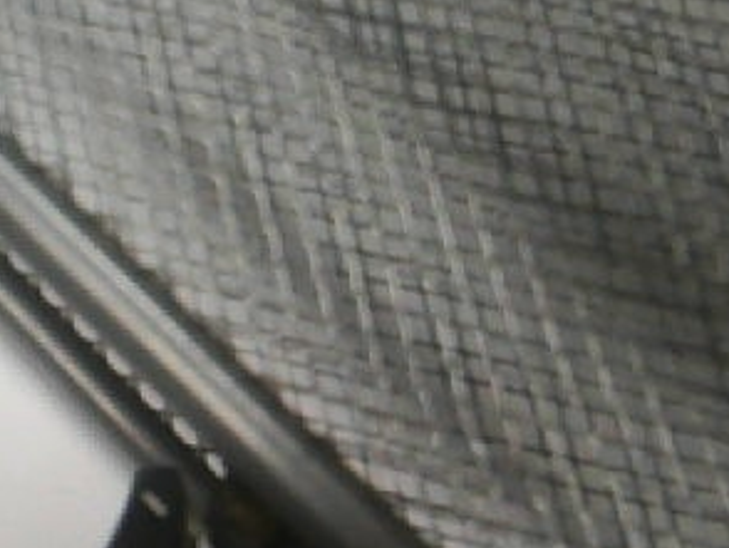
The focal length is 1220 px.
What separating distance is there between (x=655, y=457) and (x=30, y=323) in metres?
0.101

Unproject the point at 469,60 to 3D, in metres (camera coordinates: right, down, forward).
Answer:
(0.018, -0.036, 0.211)

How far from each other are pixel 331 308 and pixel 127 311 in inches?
3.99

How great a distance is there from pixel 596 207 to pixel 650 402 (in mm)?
32

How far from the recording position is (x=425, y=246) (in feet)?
0.664

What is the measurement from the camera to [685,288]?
8.19 inches

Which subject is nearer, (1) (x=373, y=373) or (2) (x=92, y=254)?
(2) (x=92, y=254)

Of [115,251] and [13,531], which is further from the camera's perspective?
[13,531]

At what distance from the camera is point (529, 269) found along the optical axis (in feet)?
0.671

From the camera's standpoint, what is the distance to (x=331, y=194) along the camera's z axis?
0.202 metres

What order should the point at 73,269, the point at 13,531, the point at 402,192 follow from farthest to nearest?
the point at 402,192, the point at 13,531, the point at 73,269

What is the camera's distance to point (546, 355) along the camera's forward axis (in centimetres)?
20.2

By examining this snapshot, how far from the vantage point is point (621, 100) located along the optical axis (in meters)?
0.214

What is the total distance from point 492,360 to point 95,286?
112 millimetres

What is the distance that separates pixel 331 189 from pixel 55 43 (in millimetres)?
52

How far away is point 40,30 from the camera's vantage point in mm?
199

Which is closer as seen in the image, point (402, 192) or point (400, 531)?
point (400, 531)

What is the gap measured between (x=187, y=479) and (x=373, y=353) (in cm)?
9.0

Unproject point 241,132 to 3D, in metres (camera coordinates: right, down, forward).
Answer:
(-0.020, -0.023, 0.202)

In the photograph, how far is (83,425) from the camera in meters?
0.188

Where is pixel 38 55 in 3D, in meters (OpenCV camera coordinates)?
(-0.054, -0.037, 0.198)

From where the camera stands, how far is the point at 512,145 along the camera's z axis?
8.21 inches

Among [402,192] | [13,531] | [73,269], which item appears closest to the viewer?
[73,269]
